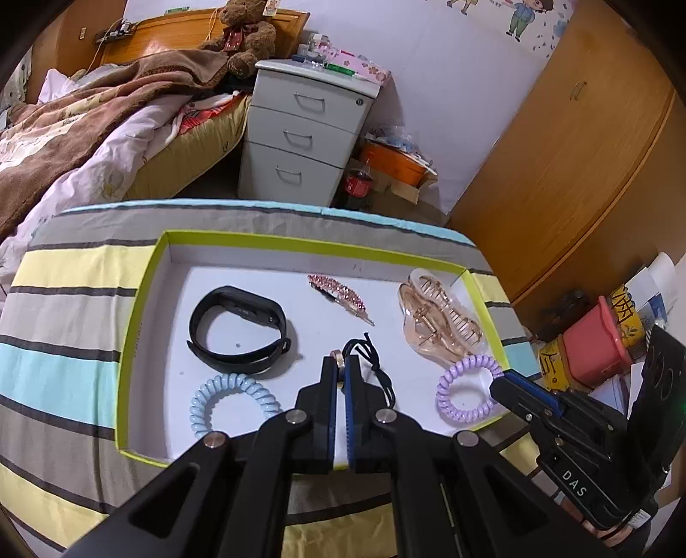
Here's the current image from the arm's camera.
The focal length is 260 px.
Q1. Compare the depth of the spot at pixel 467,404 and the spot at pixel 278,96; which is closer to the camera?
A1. The spot at pixel 467,404.

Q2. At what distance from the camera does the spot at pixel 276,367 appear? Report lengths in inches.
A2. 6.4 in.

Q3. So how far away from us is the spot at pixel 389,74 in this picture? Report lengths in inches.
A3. 31.3 in.

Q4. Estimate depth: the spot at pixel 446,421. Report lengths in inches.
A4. 7.0 in.

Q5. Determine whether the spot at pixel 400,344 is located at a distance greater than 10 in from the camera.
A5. No.

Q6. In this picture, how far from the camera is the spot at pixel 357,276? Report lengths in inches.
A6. 9.1 in.

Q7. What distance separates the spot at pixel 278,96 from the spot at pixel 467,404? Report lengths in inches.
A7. 35.9 in.

